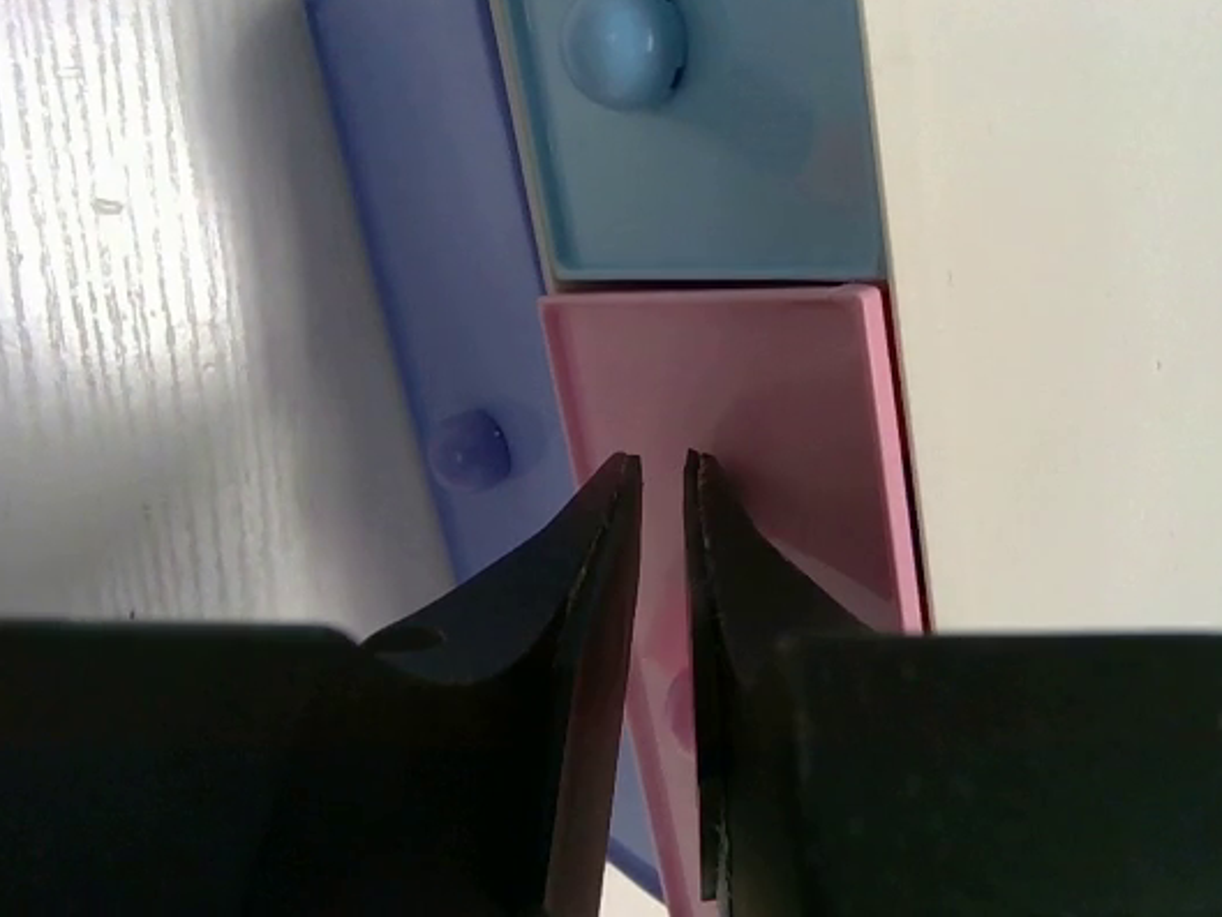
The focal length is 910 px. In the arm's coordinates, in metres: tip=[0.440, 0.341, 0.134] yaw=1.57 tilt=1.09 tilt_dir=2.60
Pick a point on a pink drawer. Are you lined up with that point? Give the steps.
Pink drawer: pixel (772, 379)
Where the gripper would land if lowered straight down: (660, 477)
Gap right in the picture ≈ 0.001 m
Gap up in the picture ≈ 0.016 m
Picture right, in the arm's axes = (cos(yaw), sin(yaw)) = (cos(1.57), sin(1.57)) = (0.001, 1.000)
Picture up, in the arm's axes = (-sin(yaw), cos(yaw)) = (-1.000, 0.001)
Move = gap right × picture right + gap up × picture up = 0.001 × (0.001, 1.000) + 0.016 × (-1.000, 0.001) = (-0.016, 0.001) m
Goal = tip + move = (0.440, 0.341) + (-0.016, 0.001) = (0.424, 0.342) m
Distance to move = √((-0.016)² + 0.001²) = 0.016 m
Lined up (within 0.02 m)? 0.016 < 0.02, so yes
